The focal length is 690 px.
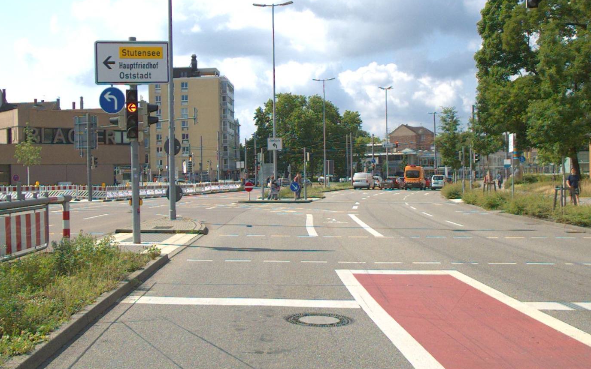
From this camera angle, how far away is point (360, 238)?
59.3ft

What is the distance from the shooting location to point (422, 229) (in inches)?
849

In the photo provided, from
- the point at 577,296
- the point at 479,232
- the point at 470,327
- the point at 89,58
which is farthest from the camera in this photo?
the point at 479,232

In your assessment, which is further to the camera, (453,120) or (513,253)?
(453,120)

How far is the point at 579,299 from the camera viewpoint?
9.04 meters

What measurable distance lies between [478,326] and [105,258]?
16.6ft

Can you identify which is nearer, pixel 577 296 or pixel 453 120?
pixel 577 296

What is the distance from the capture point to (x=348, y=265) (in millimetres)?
12396

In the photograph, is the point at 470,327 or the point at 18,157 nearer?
the point at 470,327

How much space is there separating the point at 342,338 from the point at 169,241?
10.5 meters

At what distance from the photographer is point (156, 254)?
41.3 feet

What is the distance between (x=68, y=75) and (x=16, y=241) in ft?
21.7

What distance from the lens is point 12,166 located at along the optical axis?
59349mm

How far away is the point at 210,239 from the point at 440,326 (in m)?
10.9

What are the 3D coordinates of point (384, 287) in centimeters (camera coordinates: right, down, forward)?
(126, 140, 995)

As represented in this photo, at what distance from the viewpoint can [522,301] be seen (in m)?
8.83

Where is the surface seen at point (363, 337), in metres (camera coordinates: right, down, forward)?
(0.66, 1.42, 6.81)

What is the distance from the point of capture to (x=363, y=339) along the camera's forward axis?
263 inches

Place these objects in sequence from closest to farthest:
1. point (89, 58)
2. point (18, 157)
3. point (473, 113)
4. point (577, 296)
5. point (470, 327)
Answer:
point (470, 327) → point (577, 296) → point (89, 58) → point (473, 113) → point (18, 157)

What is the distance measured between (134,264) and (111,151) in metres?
57.6

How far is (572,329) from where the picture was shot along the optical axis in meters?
7.24

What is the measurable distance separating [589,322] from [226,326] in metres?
3.89

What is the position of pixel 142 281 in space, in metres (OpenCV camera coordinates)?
(-2.11, 1.28, 9.48)
